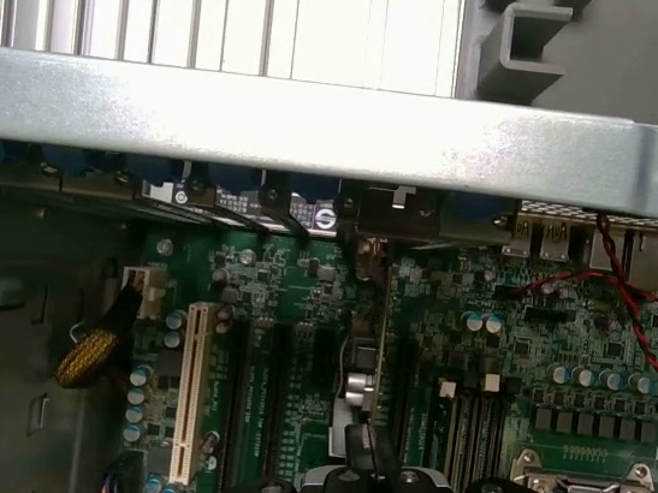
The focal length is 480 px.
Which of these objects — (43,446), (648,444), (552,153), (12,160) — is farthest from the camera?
(648,444)

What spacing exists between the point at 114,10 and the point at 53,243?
15.1 centimetres

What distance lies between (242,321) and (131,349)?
5.8 centimetres

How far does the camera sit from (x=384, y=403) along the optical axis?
0.232 meters

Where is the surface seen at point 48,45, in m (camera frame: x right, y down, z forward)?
(-0.152, -0.109, 0.258)

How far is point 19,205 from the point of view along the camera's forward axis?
0.154 m

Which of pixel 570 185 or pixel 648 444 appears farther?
pixel 648 444

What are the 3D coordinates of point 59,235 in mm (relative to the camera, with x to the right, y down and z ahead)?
(-101, -4, 178)

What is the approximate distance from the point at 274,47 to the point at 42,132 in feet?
0.613

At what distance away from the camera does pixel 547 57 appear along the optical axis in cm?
24.8

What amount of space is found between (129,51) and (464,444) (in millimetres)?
268

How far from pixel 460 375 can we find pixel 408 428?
3.7cm

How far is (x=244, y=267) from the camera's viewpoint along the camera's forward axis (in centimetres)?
23.6

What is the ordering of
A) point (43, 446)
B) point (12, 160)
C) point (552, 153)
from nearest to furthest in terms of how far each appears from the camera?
point (552, 153) → point (12, 160) → point (43, 446)

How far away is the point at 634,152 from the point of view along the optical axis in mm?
85

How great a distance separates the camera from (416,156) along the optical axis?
86 mm

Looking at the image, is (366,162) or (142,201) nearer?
(366,162)

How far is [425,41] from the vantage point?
250 mm

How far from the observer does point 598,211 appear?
8.8 cm

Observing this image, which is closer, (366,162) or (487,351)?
(366,162)

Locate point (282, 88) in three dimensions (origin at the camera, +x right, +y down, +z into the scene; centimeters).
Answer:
(-0.8, -2.8, 8.6)

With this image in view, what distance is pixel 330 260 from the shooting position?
9.30 inches

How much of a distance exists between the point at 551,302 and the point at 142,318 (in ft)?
0.643
